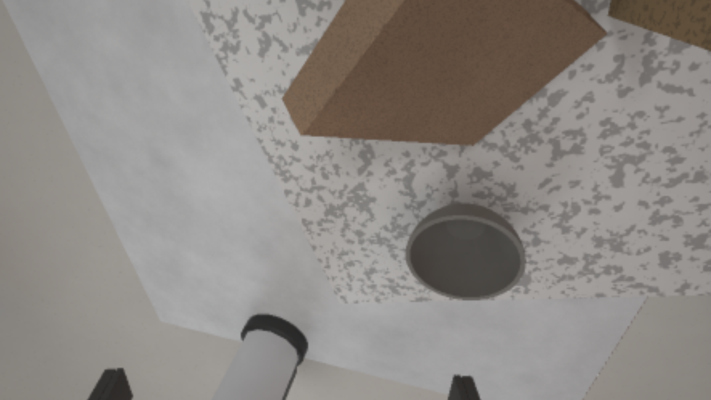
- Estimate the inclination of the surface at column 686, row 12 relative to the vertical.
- roughly 17°
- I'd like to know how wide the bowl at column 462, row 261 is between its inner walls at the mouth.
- roughly 3.1in
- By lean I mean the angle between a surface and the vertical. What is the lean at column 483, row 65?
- roughly 39°
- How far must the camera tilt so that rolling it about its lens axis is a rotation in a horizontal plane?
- roughly 38°
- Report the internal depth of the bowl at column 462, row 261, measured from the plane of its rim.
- roughly 1.8in
